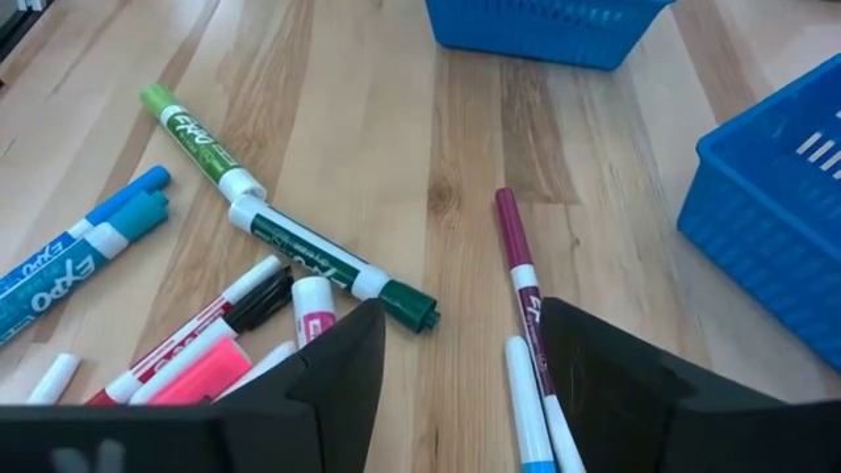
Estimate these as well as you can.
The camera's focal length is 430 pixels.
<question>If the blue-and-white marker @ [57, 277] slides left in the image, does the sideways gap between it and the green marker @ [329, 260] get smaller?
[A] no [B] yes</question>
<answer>[A] no</answer>
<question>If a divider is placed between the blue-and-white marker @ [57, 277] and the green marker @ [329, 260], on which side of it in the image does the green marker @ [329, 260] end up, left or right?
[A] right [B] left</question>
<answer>[A] right</answer>
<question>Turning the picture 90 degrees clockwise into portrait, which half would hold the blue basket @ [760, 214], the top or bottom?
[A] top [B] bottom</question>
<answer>[B] bottom</answer>
